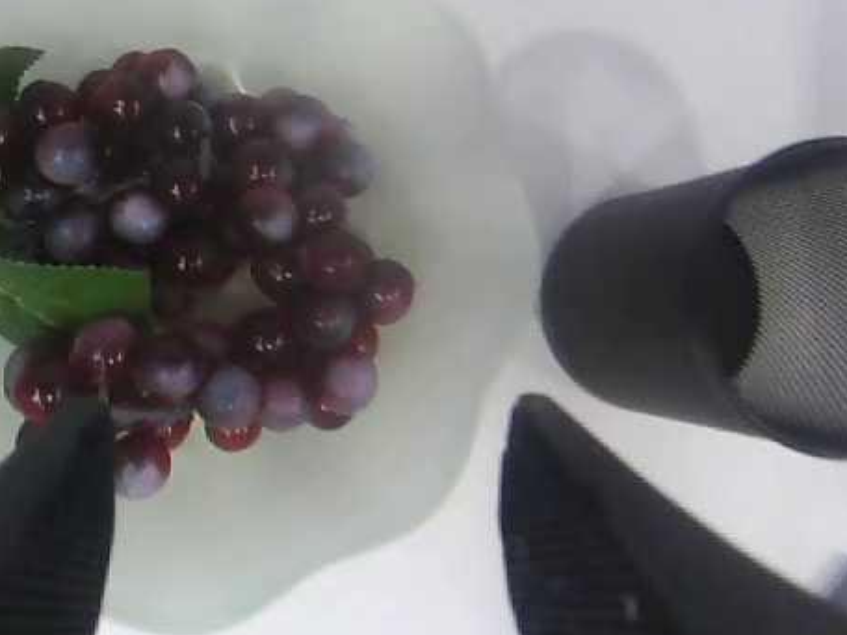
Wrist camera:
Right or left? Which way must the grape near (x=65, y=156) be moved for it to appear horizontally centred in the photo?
right
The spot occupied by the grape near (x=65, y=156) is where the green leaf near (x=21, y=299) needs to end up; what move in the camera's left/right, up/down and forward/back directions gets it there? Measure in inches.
right 0.4 inches, up 1.6 inches and forward 0.3 inches
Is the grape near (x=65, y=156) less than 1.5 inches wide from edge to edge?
yes
